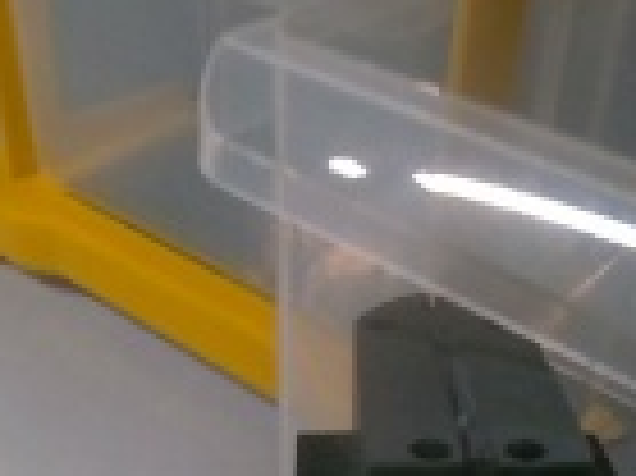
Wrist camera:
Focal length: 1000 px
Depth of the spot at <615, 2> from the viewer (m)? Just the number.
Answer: 0.135
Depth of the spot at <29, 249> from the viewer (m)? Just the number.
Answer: 0.235
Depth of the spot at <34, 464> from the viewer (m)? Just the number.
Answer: 0.196
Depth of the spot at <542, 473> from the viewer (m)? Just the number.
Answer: 0.074
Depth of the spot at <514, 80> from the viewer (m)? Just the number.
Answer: 0.139
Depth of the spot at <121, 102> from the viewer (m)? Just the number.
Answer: 0.214
